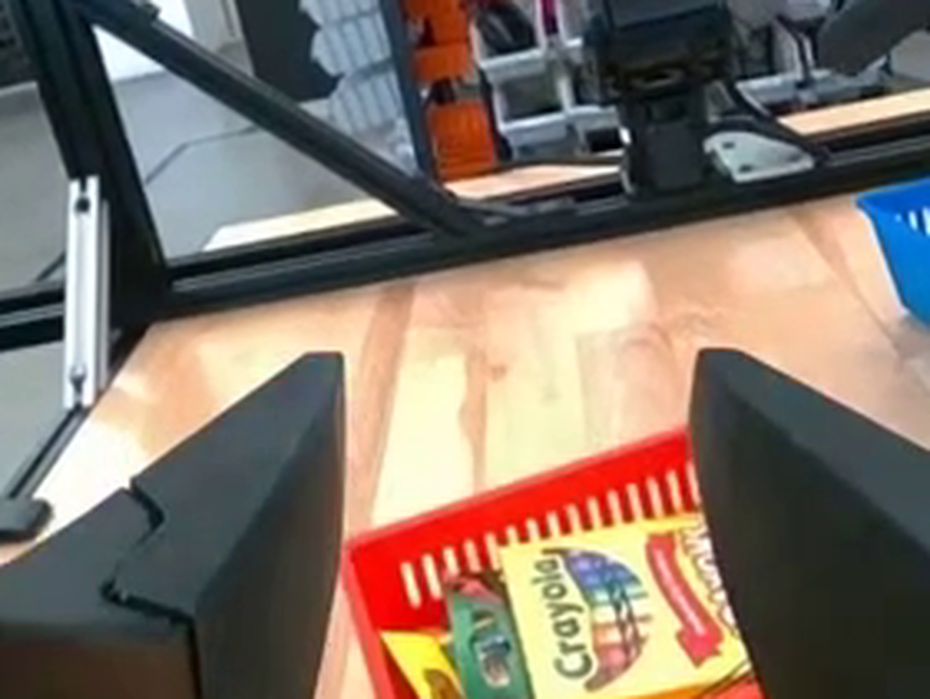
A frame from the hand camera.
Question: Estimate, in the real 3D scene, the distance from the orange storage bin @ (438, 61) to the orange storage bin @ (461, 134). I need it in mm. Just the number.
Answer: 197

